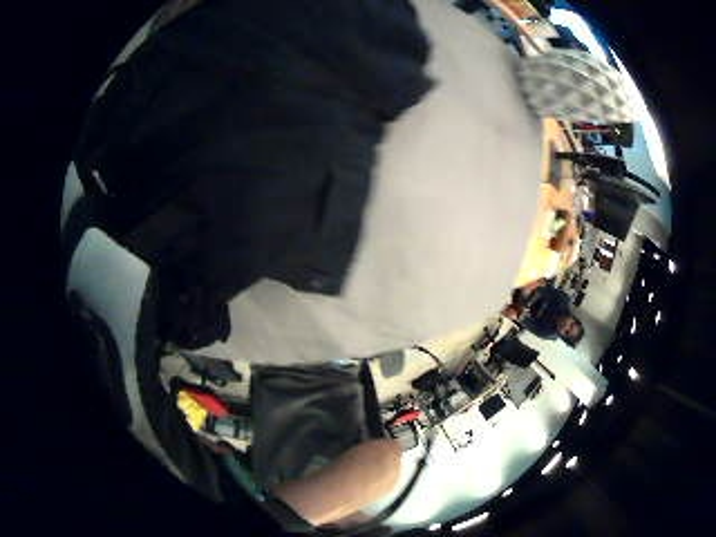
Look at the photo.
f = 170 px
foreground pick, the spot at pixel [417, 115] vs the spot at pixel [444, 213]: the spot at pixel [417, 115]
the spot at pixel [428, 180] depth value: 10in
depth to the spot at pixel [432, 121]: 8in
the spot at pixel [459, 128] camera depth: 9in
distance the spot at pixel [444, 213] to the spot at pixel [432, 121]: 6in
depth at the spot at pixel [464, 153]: 10in
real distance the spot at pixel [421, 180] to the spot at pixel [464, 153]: 4in
